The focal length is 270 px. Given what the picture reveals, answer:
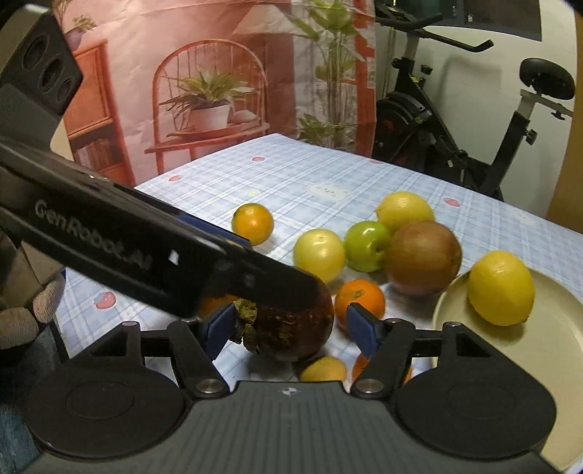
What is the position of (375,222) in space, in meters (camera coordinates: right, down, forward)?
(0.075, -0.016, 0.230)

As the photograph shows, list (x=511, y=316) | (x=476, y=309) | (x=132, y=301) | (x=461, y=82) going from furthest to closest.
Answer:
(x=461, y=82) → (x=132, y=301) → (x=476, y=309) → (x=511, y=316)

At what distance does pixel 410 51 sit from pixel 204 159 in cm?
100.5

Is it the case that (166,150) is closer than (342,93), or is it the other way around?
(166,150)

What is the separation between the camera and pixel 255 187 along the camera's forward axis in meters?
0.392

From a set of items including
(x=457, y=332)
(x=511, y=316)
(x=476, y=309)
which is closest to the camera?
(x=457, y=332)

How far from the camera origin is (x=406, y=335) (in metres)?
0.082

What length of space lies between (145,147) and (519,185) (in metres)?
1.477

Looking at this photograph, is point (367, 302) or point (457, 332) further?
point (367, 302)

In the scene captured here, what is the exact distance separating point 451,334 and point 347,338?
117 mm

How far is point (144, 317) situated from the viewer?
20.5 centimetres

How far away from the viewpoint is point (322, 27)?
0.790 metres

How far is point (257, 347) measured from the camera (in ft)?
0.493

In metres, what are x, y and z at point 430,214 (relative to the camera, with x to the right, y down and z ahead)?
(0.136, -0.026, 0.239)

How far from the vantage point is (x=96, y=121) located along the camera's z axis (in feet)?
2.178

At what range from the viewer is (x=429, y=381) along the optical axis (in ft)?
0.176

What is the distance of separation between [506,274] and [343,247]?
0.135 meters

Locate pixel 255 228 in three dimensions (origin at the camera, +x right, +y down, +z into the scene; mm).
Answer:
(-32, -12, 259)

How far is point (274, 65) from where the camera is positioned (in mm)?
823

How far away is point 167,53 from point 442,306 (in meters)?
0.951

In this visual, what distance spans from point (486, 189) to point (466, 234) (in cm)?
75.1

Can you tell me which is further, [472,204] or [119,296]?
[472,204]

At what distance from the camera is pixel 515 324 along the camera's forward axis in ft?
0.532
